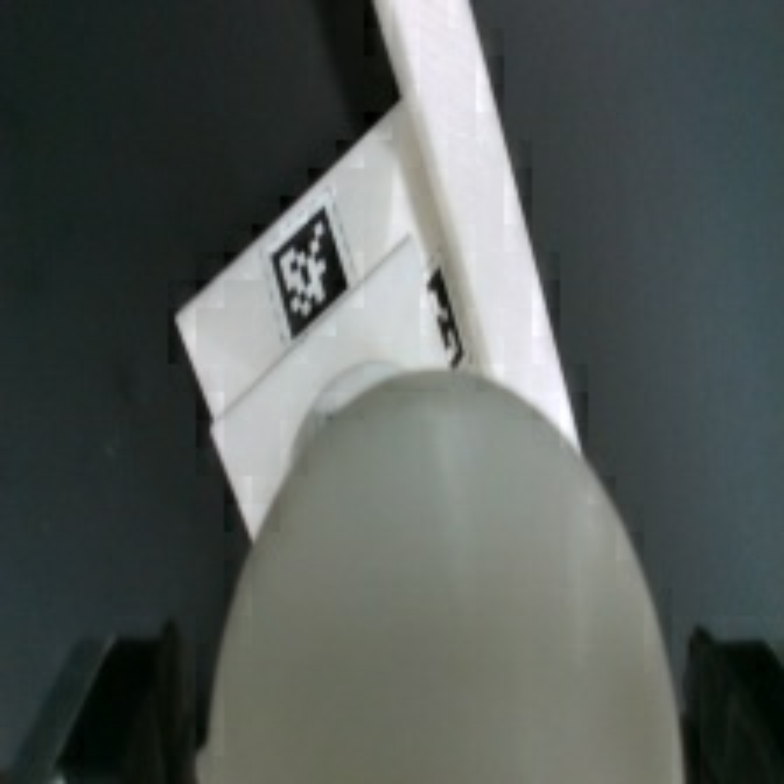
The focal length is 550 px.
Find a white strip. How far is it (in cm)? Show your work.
Location: (435, 47)
Opposite edges: (447, 230), (521, 209)
Size in the image = √((521 - 447)² + (230 - 209)²) = 77 px
Real size ≈ 2.4 cm
Distance = focal length × real size / size in the image = 550 × 2.4 / 77 = 17.1 cm
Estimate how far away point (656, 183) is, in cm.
21.1
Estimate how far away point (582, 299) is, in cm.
21.3
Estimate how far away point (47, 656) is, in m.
0.200
